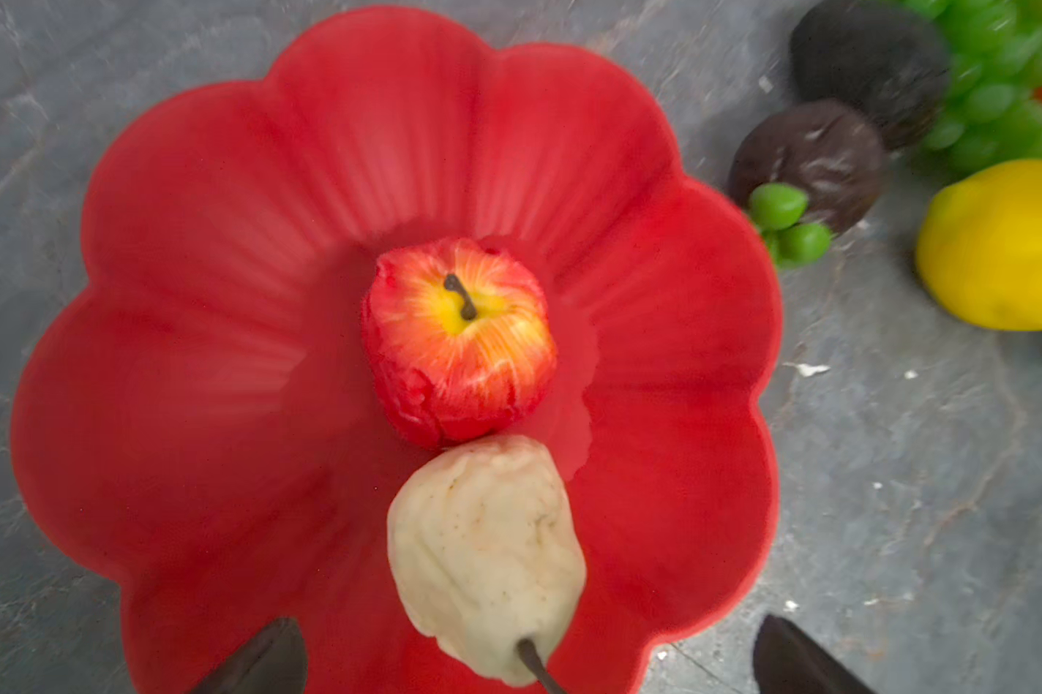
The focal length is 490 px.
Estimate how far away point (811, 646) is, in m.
0.082
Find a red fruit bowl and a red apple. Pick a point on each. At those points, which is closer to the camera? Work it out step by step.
Red fruit bowl: pixel (211, 459), depth ≈ 17.7 cm
Red apple: pixel (460, 347), depth ≈ 15.1 cm
Depths: 15.1 < 17.7
Closer: red apple
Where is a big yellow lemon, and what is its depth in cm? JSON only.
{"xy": [1026, 237], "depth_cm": 21.5}
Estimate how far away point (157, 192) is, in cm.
17.1
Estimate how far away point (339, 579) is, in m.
0.182
